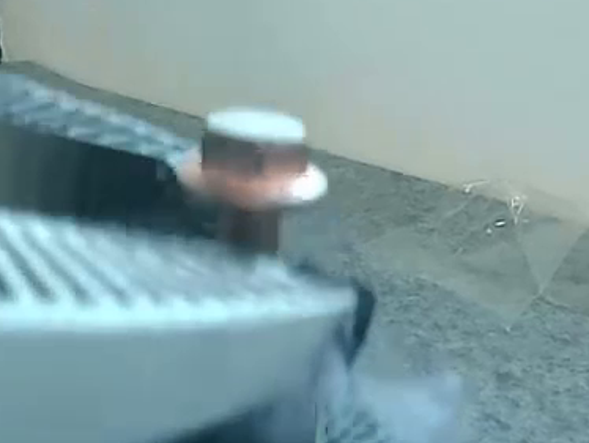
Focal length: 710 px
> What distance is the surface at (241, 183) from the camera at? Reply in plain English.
In this image, the depth of the surface at (241, 183) is roughly 9.2 cm.
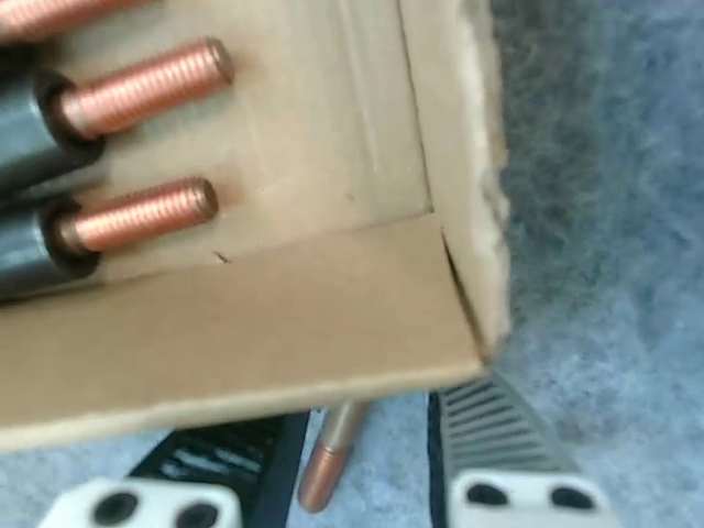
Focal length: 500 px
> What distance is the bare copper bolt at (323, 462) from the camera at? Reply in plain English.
In this image, the depth of the bare copper bolt at (323, 462) is roughly 14.4 cm.
